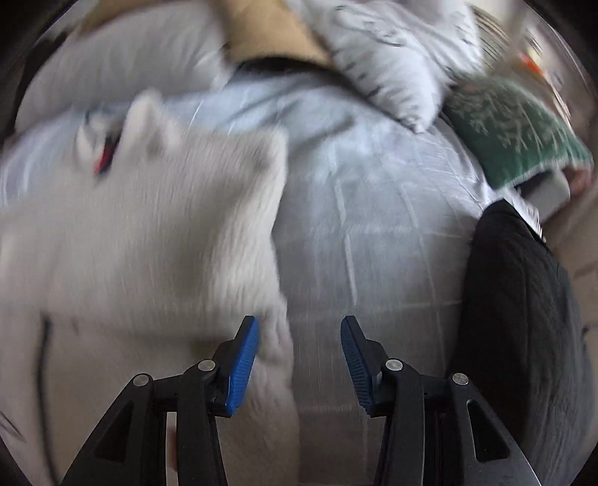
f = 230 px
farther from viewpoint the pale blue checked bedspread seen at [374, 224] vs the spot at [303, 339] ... The pale blue checked bedspread seen at [374, 224]
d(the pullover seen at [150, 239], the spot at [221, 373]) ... 16 cm
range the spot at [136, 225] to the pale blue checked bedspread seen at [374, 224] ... 23 cm
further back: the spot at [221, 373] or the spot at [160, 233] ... The spot at [160, 233]
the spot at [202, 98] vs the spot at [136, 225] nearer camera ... The spot at [136, 225]
